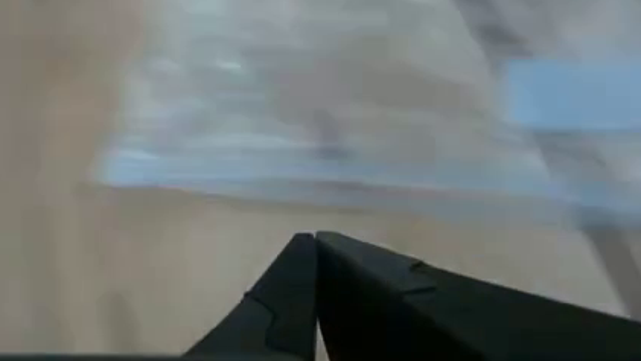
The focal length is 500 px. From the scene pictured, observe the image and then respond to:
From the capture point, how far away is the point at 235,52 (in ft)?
0.55

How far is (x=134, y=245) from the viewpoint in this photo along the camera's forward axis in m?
0.15

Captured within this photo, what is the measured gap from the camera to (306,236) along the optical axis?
10.3cm

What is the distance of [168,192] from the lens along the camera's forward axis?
0.498 ft

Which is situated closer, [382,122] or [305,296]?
[305,296]

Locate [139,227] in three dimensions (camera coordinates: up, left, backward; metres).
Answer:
(-0.015, 0.056, -0.149)

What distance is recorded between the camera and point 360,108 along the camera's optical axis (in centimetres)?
15.4

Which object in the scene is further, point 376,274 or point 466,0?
point 466,0

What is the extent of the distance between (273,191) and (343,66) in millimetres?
47

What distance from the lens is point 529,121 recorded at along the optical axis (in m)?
0.15

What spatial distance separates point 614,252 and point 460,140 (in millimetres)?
47

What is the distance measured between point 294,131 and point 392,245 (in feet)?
0.15

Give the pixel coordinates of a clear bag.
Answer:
(389, 102)

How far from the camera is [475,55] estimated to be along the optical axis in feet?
0.51

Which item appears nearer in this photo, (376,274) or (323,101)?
(376,274)

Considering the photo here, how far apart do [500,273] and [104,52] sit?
14.9cm

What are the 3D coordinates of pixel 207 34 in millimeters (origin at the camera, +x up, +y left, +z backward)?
(52, 40, -170)

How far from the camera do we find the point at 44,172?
0.16 meters
